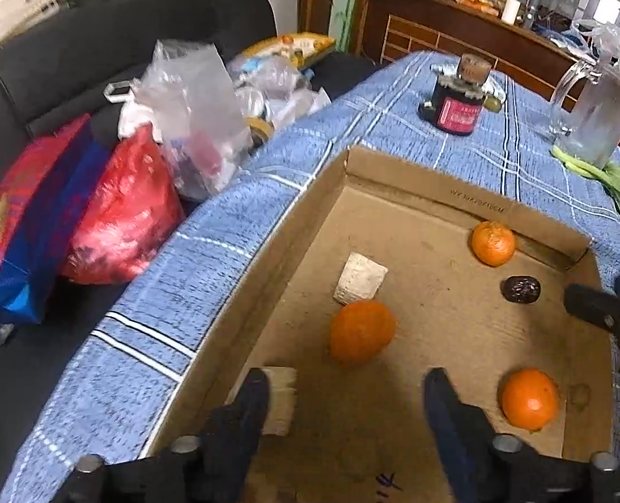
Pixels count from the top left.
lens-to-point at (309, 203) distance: 8.3 inches.
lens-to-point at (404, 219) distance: 9.8 inches.
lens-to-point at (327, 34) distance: 50.0 inches.
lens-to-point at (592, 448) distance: 4.6 inches.
